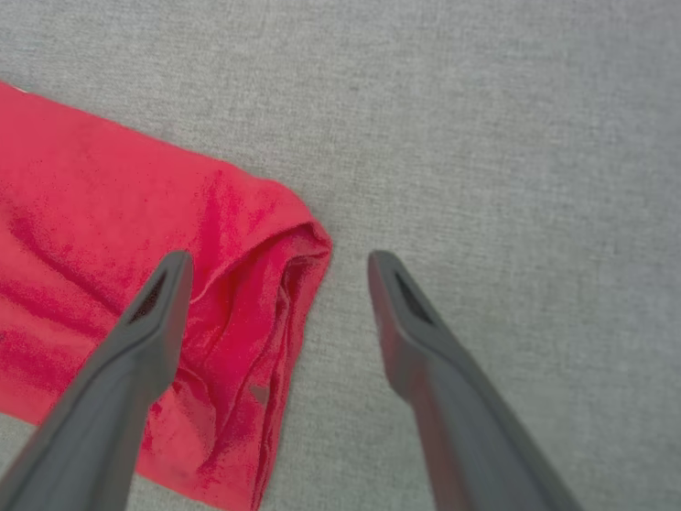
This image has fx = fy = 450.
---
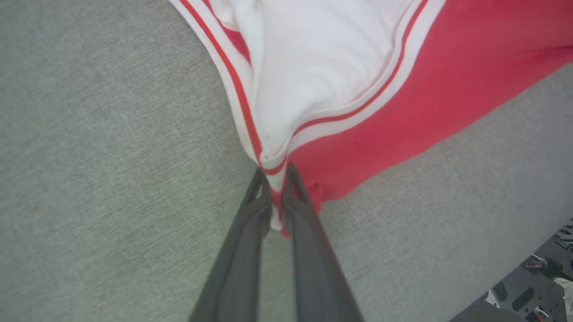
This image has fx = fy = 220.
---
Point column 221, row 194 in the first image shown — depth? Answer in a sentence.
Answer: The estimated depth of point column 221, row 194 in the first image shown from the camera is 17.0 centimeters.
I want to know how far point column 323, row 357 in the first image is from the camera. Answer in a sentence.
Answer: From the lens, point column 323, row 357 in the first image is about 16.8 centimeters away.
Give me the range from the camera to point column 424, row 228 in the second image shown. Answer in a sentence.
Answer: As far as I can tell, point column 424, row 228 in the second image shown is 15.2 centimeters from the camera.
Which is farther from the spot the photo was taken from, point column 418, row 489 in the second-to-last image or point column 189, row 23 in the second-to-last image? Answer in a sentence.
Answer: As for point column 418, row 489 in the second-to-last image and point column 189, row 23 in the second-to-last image, the farther away is point column 189, row 23 in the second-to-last image.
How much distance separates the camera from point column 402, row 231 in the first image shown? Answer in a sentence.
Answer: Point column 402, row 231 in the first image shown has a depth from the camera of 17.6 centimeters.
